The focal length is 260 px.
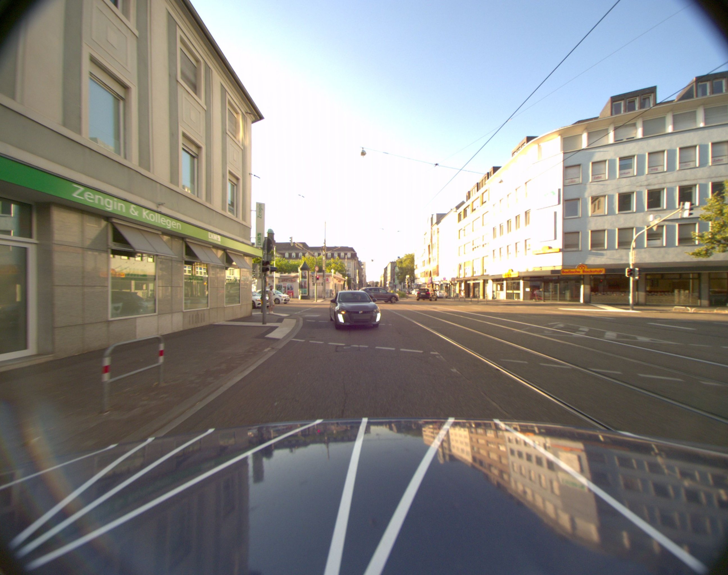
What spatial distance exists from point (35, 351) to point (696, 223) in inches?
1449

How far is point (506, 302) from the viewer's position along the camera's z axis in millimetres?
28163

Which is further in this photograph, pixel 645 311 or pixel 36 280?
pixel 645 311

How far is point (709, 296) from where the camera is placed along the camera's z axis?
20.1 m

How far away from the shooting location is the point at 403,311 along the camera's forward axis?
708 inches

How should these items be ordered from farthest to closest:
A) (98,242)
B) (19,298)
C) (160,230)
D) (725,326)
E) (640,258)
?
1. (640,258)
2. (725,326)
3. (160,230)
4. (98,242)
5. (19,298)

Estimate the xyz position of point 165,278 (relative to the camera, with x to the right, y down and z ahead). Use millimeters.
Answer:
(-6394, -387, 8155)

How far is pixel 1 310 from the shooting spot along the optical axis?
4.82 meters

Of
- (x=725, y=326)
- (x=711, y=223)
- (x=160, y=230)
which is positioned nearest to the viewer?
(x=160, y=230)

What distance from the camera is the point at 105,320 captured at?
6.33 m

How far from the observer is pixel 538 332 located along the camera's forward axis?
9420 millimetres

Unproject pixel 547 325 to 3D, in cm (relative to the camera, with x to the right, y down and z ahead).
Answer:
(801, 153, 1123)

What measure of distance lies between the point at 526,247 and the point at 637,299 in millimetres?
9718

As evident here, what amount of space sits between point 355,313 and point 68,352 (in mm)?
7081

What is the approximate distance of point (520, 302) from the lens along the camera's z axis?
1068 inches

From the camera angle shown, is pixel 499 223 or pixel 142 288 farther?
pixel 499 223

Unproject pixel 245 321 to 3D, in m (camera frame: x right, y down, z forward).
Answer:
(-5.86, 1.53, 12.44)

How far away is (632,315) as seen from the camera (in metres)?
16.1

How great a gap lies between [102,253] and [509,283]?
34600mm

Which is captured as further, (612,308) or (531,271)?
(531,271)

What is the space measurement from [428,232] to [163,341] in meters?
68.8

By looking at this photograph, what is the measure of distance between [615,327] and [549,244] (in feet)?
54.9

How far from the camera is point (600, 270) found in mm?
21405
